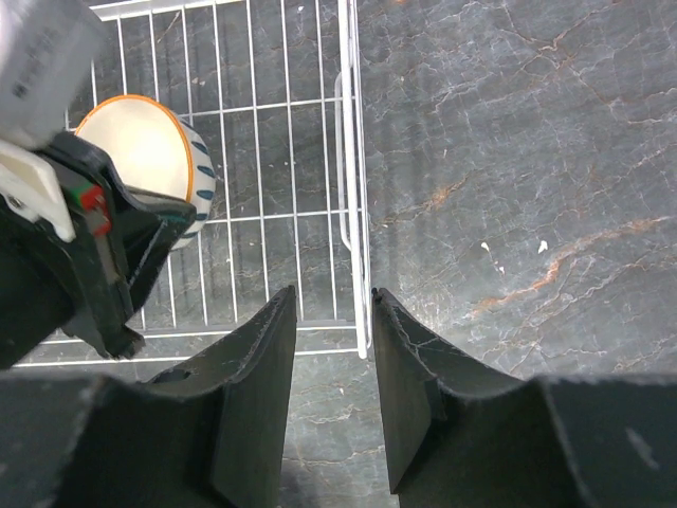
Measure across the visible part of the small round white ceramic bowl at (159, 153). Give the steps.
True span ≈ 10.0 cm
Edges: (108, 100), (207, 216)
Span in the image = √((207 - 108)² + (216 - 100)²) = 153 px
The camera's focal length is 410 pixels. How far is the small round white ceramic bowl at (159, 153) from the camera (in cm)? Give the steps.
Distance = focal length · true span / span in the image = 410 · 10.0 / 153 = 26.8 cm
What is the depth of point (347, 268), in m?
0.363
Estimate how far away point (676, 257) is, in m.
0.335
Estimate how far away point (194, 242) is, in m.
0.375
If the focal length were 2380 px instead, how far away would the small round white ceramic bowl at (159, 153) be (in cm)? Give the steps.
Distance = focal length · true span / span in the image = 2380 · 10.0 / 153 = 155.6 cm
